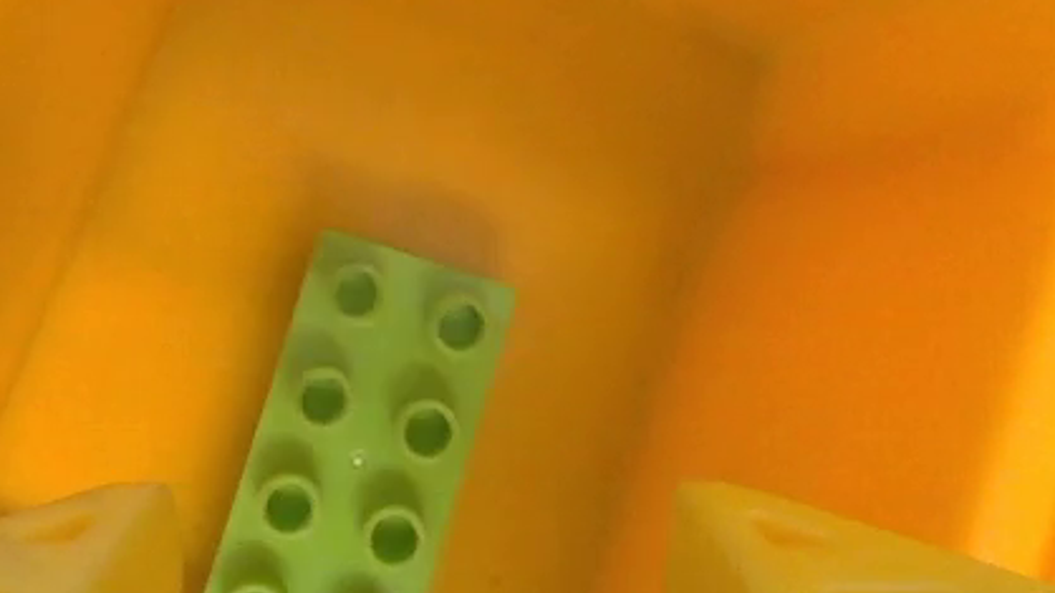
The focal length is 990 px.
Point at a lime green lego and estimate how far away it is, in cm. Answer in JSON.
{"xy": [329, 551], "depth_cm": 14.6}
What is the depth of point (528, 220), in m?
0.164
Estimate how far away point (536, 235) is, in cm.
16.4
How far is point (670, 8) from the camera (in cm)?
16.7
